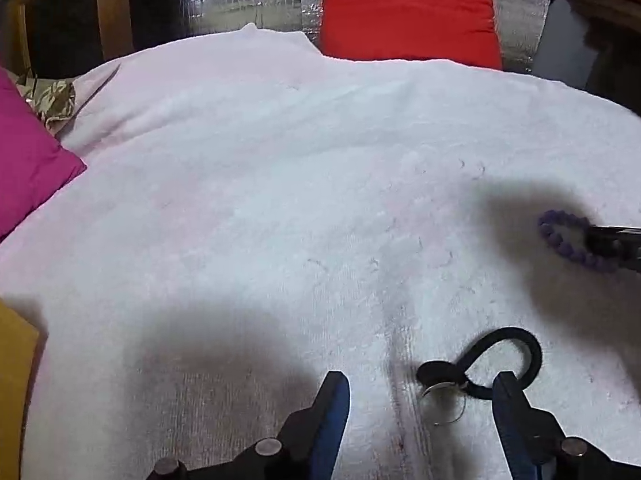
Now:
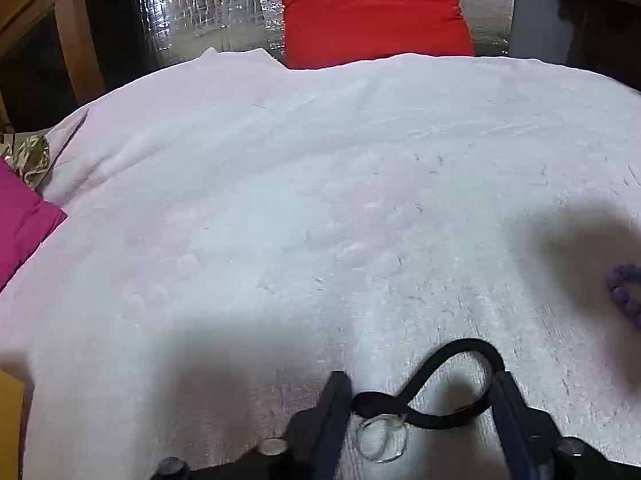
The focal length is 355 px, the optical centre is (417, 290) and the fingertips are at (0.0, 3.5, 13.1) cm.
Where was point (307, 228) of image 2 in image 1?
[356, 214]
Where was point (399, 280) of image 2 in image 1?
[450, 271]
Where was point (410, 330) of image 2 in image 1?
[462, 315]
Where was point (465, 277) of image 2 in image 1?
[510, 275]
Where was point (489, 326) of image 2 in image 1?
[531, 320]
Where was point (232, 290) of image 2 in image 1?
[270, 266]
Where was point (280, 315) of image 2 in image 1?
[327, 291]
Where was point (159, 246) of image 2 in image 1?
[188, 213]
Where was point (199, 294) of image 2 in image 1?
[232, 266]
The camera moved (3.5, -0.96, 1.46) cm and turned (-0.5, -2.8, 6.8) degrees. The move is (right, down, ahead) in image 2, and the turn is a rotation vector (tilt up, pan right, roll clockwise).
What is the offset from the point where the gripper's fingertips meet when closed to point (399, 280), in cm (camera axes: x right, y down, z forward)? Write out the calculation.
In image 1: (450, 271)
Lens distortion: small
With the camera's turn undone = (450, 271) rotated by (0.5, 2.8, -6.8) degrees = (465, 263)
Disparity in x = 465 − 399 = 66 px
Pixels from centre = 465 − 417 = 48 px
Depth = (focal length × move right − pixels from centre × move ahead) / disparity = (355 × 3.5 − 48 × 1.46) / 66 = (1242.5 − 70.08) / 66 = 1172.42 / 66 = 17.8 cm
Right of the camera = (x − centre x) × depth / focal length = (399 − 417) × 17.8 / 355 = -0.9 cm
Down from the camera = (y − centre y) × depth / focal length = (280 − 290) × 17.8 / 355 = -0.5 cm
From the fingertips = (right, down, depth) − fingertips = (-0.9, -0.5, 17.8) − (0.0, 3.5, 13.1) = (-0.9, -4.0, 4.7) cm
Between the fingers? no
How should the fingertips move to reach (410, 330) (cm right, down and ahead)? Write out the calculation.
In image 1: (462, 315)
Lens distortion: small
With the camera's turn undone = (462, 315) rotated by (0.5, 2.8, -6.8) degrees = (482, 305)
Disparity in x = 482 − 410 = 72 px
Pixels from centre = 482 − 417 = 65 px
Depth = (focal length × move right − pixels from centre × move ahead) / disparity = (355 × 3.5 − 65 × 1.46) / 72 = (1242.5 − 94.9) / 72 = 1147.6 / 72 = 15.9 cm
Right of the camera = (x − centre x) × depth / focal length = (410 − 417) × 15.9 / 355 = -0.3 cm
Down from the camera = (y − centre y) × depth / focal length = (330 − 290) × 15.9 / 355 = 1.8 cm
From the fingertips = (right, down, depth) − fingertips = (-0.3, 1.8, 15.9) − (0.0, 3.5, 13.1) = (-0.3, -1.7, 2.8) cm
Between the fingers? no
